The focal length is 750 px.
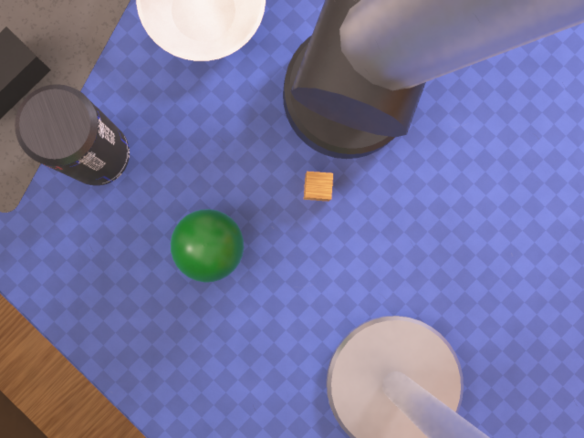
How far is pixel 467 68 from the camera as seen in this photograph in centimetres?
63.0

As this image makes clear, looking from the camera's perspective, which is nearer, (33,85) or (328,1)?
(328,1)

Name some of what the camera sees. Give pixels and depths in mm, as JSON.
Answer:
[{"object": "block", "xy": [318, 186], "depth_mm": 597}, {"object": "ball", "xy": [207, 245], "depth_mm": 554}]

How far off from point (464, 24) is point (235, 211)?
0.324 metres

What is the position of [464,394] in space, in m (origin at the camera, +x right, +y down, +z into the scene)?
(0.139, 0.142, 0.615)

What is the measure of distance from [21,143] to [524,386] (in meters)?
0.429

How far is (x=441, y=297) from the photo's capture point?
619 mm

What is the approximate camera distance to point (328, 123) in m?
0.586

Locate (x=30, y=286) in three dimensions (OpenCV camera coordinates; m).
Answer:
(-0.210, 0.055, 0.602)

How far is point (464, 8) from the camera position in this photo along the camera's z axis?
0.313 m

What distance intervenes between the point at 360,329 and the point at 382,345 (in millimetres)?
21

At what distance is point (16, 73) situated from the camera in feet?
1.864

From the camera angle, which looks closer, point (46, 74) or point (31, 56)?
point (31, 56)

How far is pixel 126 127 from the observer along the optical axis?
613 mm

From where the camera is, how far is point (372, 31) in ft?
1.319

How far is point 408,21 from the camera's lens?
1.186 feet

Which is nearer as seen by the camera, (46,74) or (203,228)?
(203,228)

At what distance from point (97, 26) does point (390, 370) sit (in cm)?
36.6
